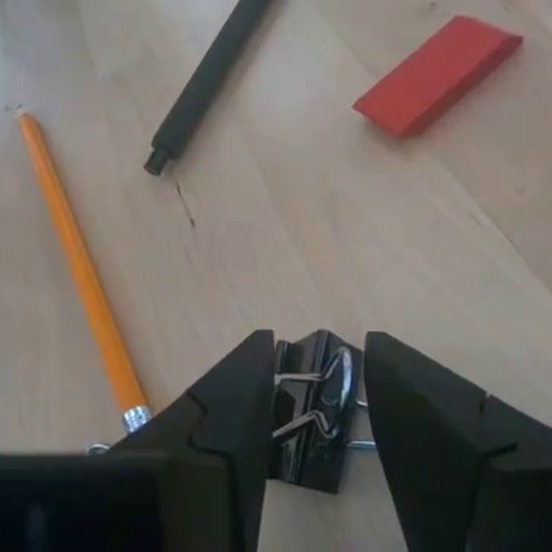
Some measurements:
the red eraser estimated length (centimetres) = 4.6
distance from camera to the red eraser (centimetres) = 14.6
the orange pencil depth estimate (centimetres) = 13.5
